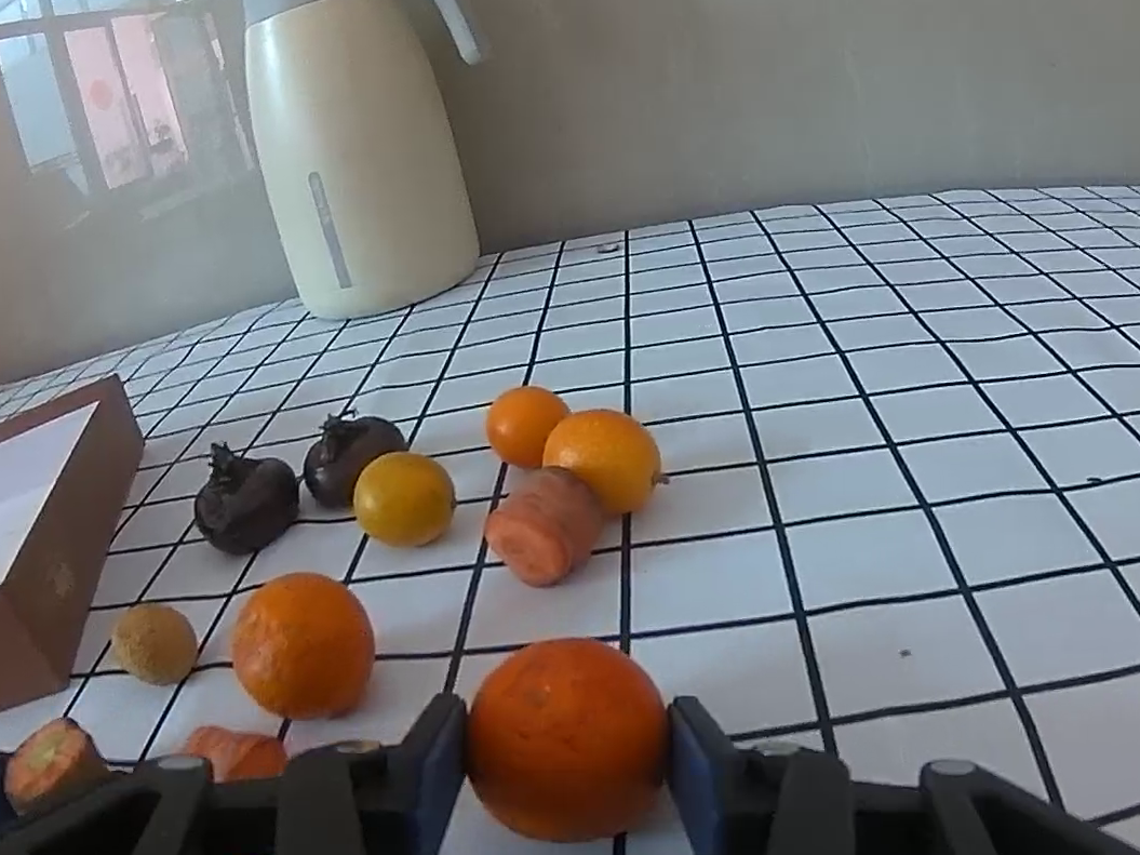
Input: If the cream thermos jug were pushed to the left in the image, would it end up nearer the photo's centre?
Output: no
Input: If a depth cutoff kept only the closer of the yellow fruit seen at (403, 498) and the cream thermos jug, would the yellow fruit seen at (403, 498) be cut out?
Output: no
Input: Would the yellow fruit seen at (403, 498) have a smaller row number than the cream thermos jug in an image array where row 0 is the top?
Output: no
